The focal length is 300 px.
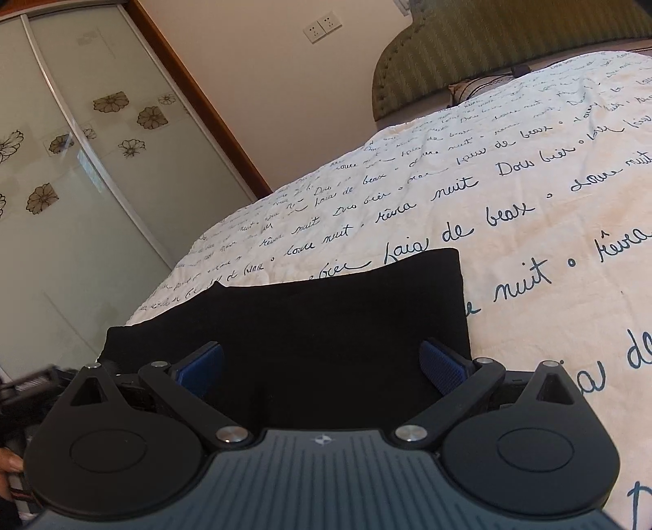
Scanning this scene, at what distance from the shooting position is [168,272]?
1.099m

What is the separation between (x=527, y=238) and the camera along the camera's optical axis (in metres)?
0.147

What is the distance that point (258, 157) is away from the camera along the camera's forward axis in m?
1.631

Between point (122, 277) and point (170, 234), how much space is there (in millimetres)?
308

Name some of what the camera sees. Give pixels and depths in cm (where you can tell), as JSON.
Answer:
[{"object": "bed", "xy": [530, 212], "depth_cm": 16.0}, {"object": "black pants", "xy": [310, 322]}, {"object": "flowered wardrobe door", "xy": [82, 155], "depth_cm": 83.8}, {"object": "green padded headboard", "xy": [489, 45], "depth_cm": 88.0}]

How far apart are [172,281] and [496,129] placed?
2.155 feet

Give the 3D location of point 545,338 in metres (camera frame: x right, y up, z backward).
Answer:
(0.091, -0.026, -0.100)

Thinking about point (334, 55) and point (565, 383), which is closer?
point (565, 383)

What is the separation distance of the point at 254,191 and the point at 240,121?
0.426 meters

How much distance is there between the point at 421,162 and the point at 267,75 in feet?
4.532

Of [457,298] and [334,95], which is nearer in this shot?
[457,298]

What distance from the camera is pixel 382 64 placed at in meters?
1.099

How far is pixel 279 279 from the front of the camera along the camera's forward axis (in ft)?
0.990

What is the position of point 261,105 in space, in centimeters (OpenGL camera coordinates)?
(-34.1, 91.1, -142.2)

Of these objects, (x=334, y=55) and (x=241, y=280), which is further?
(x=334, y=55)

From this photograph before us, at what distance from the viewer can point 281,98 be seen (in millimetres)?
1368

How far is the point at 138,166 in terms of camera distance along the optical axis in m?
1.091

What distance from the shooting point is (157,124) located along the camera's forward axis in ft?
4.029
